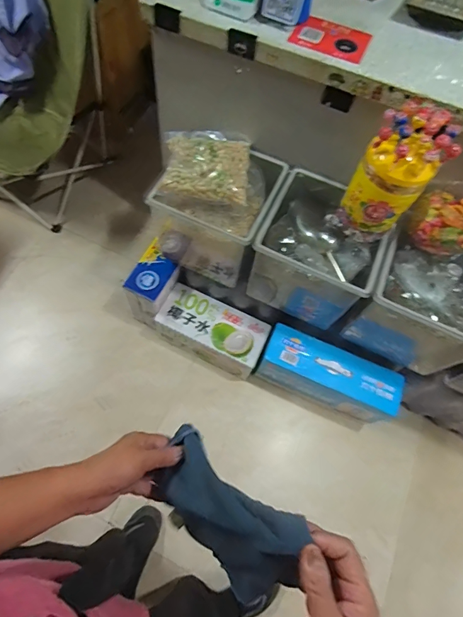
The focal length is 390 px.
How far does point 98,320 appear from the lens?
1.555 meters

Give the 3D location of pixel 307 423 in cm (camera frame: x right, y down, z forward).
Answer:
(25.8, 39.1, 142.9)

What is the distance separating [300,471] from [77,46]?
5.385 ft

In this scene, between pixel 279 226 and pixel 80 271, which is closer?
pixel 279 226

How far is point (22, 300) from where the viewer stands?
157.3 cm

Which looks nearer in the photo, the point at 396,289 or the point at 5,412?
the point at 396,289

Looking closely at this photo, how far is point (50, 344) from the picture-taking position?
1.501 metres

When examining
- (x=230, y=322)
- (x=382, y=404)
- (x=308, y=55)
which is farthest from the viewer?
(x=230, y=322)

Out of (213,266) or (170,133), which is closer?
(170,133)

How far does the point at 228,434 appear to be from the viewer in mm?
1420

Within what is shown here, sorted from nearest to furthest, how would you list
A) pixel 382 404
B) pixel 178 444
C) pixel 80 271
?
pixel 178 444 < pixel 382 404 < pixel 80 271

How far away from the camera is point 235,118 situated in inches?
39.75

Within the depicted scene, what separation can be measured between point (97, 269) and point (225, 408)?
790mm

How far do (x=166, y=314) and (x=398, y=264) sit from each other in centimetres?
74.1

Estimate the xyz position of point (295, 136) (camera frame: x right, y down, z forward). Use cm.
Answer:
(16.6, -44.8, 99.0)

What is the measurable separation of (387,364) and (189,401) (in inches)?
26.79

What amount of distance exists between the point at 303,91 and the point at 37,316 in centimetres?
128.5

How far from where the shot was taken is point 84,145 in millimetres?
1547

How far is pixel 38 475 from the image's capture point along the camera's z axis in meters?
0.406

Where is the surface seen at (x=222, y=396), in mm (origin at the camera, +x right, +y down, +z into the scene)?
(-35, 306, 1440)

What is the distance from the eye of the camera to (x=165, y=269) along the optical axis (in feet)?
4.277

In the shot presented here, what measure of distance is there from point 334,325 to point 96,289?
99.2 centimetres

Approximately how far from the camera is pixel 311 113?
92.0 centimetres
